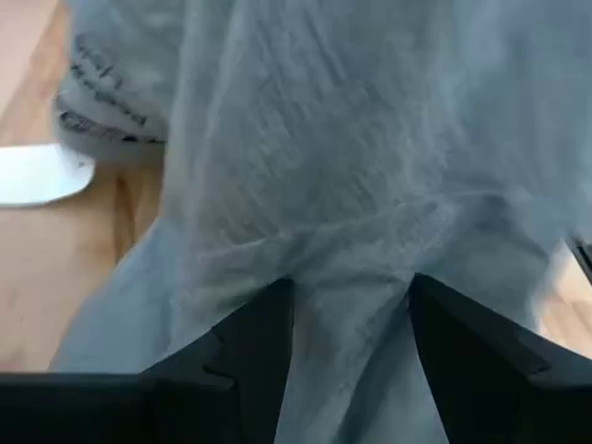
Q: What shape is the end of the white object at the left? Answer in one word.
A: Rounded
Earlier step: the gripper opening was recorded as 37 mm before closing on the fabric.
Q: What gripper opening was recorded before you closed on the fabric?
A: The recorded gripper opening was 37 mm.
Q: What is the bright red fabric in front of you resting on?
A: The fabric is grey-blue, not red.
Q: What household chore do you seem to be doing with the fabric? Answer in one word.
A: Laundry
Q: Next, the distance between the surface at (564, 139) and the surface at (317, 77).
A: 6.7 cm or so.
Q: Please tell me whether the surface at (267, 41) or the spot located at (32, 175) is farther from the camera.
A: My answer is the spot located at (32, 175).
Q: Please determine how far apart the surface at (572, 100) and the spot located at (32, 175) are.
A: Around 21.8 cm, point to point.
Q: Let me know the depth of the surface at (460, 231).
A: About 10.6 cm.
